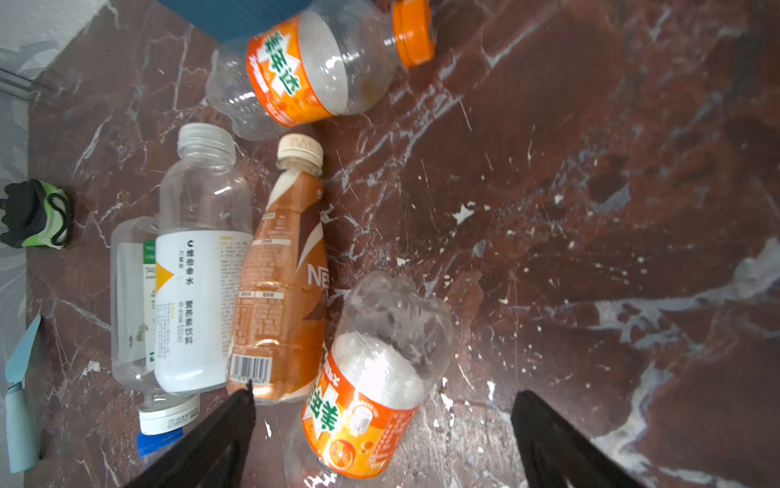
Determine the physical width of the brown bottle located at x=282, y=288. (in centimeters) Roughly is fine.
My estimate is 5cm.
Tell me how far it is between the brown bottle located at x=282, y=288 and the orange-label bottle located at x=353, y=431. (in centimeters) Roughly is fine.
They're about 8cm apart.
Need depth of the orange-label bottle located at x=353, y=431 from the camera. (in centimeters) Roughly is fine.
Approximately 14cm.
